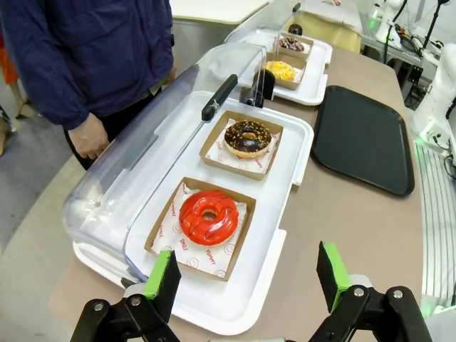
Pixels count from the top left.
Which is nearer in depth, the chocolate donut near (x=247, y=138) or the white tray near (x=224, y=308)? the white tray
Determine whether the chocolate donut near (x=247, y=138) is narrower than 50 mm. nope
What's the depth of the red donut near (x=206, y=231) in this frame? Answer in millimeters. ~367 mm
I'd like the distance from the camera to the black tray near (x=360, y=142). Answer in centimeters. ~56.4 cm
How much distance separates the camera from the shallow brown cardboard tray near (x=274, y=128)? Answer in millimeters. ~538 mm
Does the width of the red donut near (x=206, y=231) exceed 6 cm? yep
